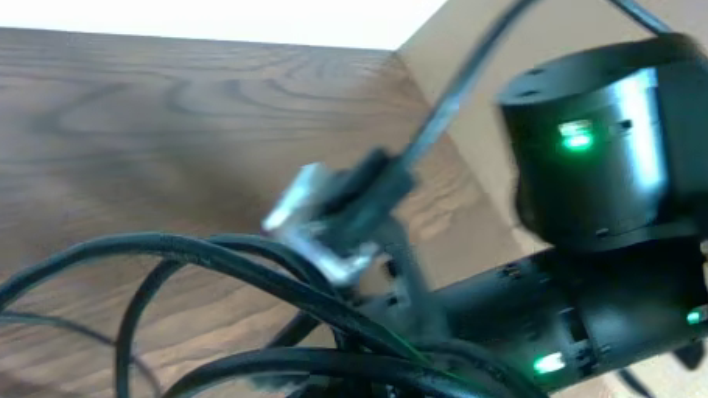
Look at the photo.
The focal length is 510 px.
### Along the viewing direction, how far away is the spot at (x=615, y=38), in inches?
The camera is 30.5 inches from the spot at (x=615, y=38).

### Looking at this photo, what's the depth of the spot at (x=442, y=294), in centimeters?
About 21.3 centimeters.

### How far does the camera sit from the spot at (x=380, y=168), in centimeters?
That's 18.1 centimeters.

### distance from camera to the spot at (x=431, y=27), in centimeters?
Somewhere near 95.2 centimeters.

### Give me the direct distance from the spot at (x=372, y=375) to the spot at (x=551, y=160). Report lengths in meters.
I get 0.113 meters.

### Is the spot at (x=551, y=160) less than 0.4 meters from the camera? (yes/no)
Yes

